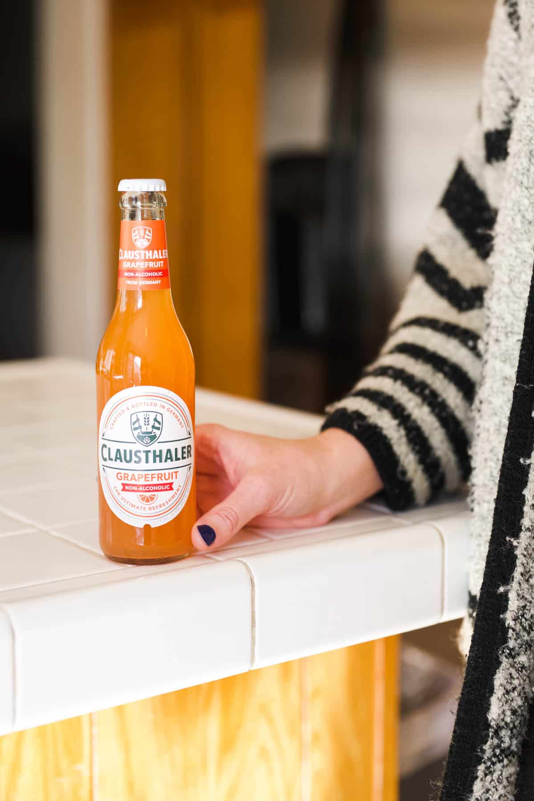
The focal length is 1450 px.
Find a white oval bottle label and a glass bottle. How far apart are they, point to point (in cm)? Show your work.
White oval bottle label: pixel (145, 455), depth ~ 86.3 cm
Glass bottle: pixel (144, 396), depth ~ 85.9 cm
Offset in the image plane ~ 3.5 cm
Depth offset = 86.3 - 85.9 = 0.4 cm
Distance = sqrt(offset in the image plane**2 + depth offset**2) = sqrt(3.5**2 + 0.4**2) = 3.5 cm
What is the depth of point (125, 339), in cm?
87.0
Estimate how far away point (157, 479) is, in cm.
86.8
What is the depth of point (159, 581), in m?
0.857
